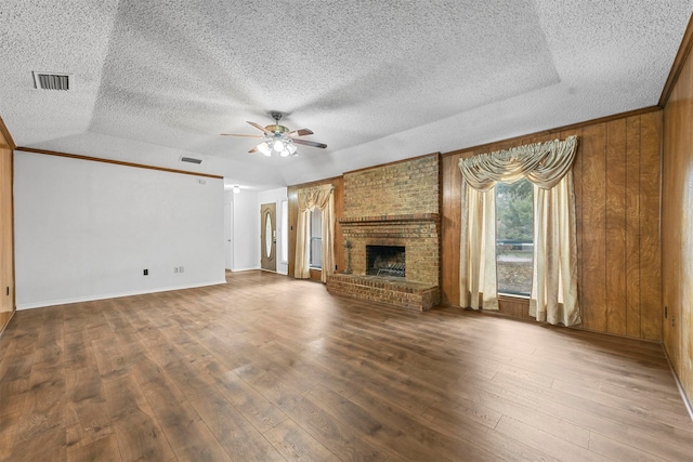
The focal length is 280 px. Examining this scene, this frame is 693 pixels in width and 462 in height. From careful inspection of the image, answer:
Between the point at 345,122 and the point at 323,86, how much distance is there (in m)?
1.09

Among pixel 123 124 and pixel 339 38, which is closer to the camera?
pixel 339 38

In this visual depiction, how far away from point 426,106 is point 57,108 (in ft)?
13.9

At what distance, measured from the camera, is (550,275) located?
139 inches

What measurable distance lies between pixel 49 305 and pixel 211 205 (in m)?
3.15

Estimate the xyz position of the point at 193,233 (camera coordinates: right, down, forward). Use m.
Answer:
(-3.40, 0.05, 6.20)

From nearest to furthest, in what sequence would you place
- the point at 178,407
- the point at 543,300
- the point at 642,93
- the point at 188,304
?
the point at 178,407, the point at 642,93, the point at 543,300, the point at 188,304

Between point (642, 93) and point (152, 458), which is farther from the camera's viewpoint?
point (642, 93)

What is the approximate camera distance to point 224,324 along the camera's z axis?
3.65m

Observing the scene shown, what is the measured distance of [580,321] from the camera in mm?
3385

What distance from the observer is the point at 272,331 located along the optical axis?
11.0ft

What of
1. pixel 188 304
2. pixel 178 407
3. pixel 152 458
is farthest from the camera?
pixel 188 304

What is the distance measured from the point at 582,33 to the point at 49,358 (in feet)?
17.5

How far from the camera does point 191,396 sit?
2039mm

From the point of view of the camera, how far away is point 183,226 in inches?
238

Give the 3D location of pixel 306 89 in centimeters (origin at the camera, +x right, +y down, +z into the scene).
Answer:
(-43, -153, 301)

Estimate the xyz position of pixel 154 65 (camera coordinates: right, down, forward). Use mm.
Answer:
(-1775, -1530, 2580)

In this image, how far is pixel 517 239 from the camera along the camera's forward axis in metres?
4.00

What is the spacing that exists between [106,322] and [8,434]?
2369 millimetres

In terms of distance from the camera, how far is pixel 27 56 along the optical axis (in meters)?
2.11

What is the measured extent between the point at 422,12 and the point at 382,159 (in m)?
3.38

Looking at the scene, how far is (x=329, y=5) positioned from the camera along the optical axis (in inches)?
74.3

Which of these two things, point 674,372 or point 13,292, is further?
point 13,292
